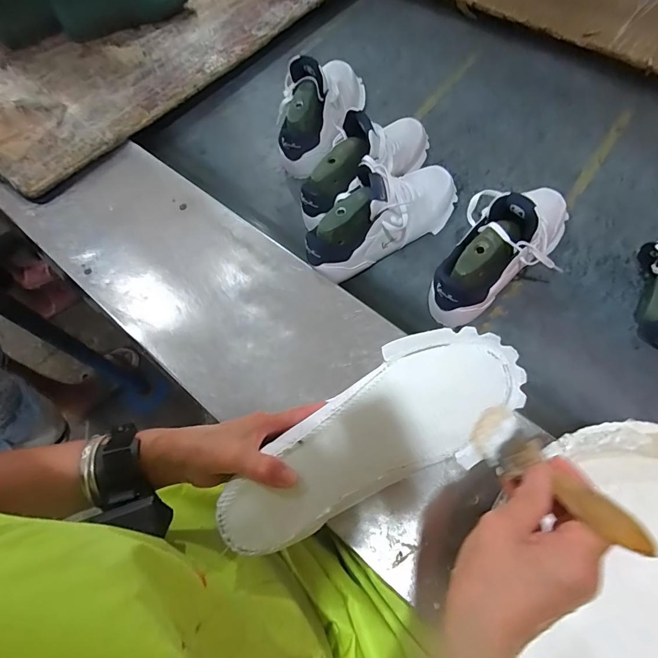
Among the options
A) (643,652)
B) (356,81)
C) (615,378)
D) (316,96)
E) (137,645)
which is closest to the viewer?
(137,645)

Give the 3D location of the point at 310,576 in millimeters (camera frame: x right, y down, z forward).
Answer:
(-18, 246, 399)

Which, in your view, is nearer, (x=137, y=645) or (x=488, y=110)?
(x=137, y=645)

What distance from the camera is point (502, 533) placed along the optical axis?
0.235 meters

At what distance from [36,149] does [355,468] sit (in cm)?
78.8

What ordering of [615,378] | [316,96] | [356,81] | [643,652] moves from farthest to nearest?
[356,81] → [316,96] → [615,378] → [643,652]

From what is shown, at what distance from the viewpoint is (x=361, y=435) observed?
0.344 m

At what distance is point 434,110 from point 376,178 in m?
0.350

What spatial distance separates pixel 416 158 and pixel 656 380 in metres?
0.497

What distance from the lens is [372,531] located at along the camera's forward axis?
0.429 metres

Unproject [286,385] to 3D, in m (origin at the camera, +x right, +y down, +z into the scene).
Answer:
(-0.055, 0.074, 0.531)

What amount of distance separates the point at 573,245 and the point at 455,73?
1.487ft

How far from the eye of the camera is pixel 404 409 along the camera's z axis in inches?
13.44

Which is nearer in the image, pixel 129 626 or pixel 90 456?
pixel 129 626

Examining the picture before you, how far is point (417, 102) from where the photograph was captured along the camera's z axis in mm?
797

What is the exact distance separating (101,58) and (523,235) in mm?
865

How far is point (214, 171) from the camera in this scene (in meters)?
0.764

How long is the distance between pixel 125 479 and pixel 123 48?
2.907 ft

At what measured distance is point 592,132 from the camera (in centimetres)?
69.1

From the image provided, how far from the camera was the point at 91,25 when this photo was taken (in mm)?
861

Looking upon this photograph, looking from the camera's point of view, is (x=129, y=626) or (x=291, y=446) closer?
(x=129, y=626)

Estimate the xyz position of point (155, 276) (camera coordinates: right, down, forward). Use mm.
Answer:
(-258, -78, 605)

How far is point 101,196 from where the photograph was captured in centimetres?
68.9
